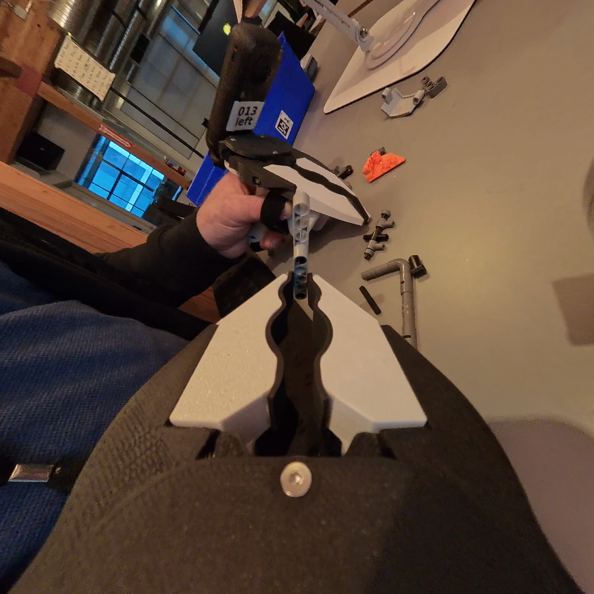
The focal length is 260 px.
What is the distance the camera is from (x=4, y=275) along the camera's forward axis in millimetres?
233

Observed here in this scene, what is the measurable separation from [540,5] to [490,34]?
1.34 inches

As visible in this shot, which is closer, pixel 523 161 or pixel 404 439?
pixel 404 439

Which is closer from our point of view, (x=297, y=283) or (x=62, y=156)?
(x=297, y=283)

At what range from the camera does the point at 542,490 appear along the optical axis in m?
0.10

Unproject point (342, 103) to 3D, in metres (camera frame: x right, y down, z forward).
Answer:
(0.069, -0.294, 0.399)

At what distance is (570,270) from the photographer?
0.404 feet

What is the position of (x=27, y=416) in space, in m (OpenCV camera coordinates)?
(-0.173, 0.077, 0.168)

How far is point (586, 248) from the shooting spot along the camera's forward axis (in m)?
0.12

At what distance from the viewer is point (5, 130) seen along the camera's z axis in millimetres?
3735

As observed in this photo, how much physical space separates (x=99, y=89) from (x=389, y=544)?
10.150ft

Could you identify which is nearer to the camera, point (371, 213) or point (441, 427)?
point (441, 427)

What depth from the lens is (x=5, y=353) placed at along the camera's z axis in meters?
0.18

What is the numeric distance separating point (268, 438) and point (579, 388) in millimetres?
178

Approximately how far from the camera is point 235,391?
7.0cm

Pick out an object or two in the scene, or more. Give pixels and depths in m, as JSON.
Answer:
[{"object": "pale grey tabletop", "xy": [493, 224], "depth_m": 0.159}, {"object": "grey holed beam", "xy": [300, 231], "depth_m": 0.130}]

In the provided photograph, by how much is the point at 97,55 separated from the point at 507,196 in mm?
6207

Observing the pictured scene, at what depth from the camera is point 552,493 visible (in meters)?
0.10
